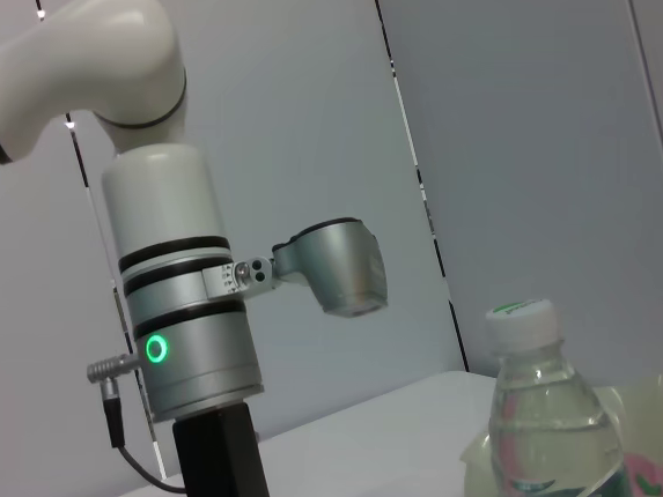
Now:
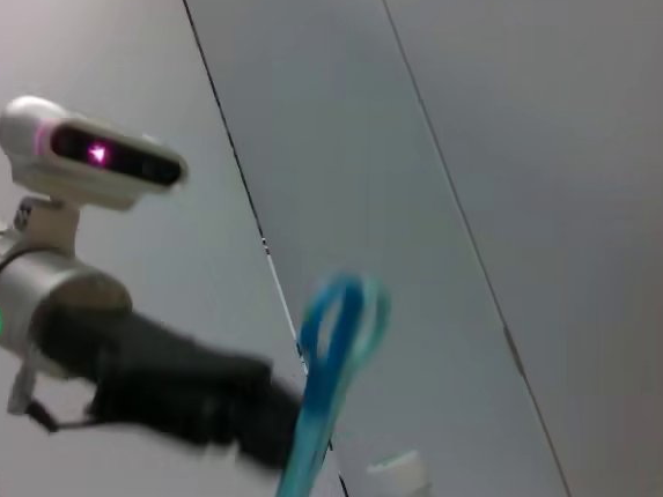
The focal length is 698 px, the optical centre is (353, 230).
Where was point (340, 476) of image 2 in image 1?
[450, 306]
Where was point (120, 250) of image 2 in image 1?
[236, 50]
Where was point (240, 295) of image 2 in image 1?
[359, 110]
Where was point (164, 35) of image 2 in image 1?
out of view
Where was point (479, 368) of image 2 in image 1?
[625, 210]
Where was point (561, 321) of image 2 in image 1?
out of view
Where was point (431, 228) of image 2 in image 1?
[590, 38]
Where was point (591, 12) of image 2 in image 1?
out of view
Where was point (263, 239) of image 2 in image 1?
[388, 49]
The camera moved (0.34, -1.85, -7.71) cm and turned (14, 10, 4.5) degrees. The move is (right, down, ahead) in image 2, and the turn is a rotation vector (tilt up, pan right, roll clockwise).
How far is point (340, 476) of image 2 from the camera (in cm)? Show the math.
In image 1: (450, 306)
Lens distortion: small
With the camera's turn undone = (450, 306) rotated by (-14, -10, -4.5) degrees = (342, 482)
Shift in y = 482 − 476 = 6 px, too small to triangulate
Depth ≈ 96.9 cm
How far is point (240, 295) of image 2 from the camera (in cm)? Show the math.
In image 1: (359, 110)
Lens distortion: small
With the camera's turn undone = (359, 110) rotated by (-14, -10, -4.5) degrees = (233, 286)
Shift in y = 286 − 295 = -9 px, too small to triangulate
Depth ≈ 97.2 cm
